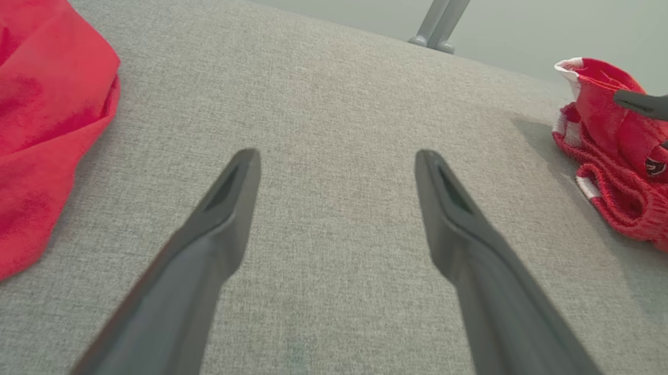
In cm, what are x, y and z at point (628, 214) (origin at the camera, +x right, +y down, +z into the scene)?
(21.2, 1.9, 28.0)

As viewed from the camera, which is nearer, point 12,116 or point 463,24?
point 12,116

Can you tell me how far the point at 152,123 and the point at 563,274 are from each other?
0.871 feet

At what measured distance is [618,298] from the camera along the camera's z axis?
24.9 cm

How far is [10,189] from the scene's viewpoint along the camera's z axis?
0.490 ft

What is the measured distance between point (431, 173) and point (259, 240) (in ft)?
0.40

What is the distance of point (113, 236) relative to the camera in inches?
7.01

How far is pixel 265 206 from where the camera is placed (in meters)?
0.21

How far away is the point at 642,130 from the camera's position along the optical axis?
0.27m

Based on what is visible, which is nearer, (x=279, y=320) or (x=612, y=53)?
(x=279, y=320)

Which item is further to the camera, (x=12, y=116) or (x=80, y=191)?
(x=80, y=191)

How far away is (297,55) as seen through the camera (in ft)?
1.03

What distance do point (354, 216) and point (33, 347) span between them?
0.15m

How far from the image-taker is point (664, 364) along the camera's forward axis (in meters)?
0.23

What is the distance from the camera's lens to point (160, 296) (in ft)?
0.21

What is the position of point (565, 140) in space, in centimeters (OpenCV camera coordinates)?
(19.7, -4.0, 32.8)

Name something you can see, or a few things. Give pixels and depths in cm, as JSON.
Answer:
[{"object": "garment", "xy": [642, 208], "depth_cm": 27.2}]

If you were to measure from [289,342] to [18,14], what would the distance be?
240 millimetres
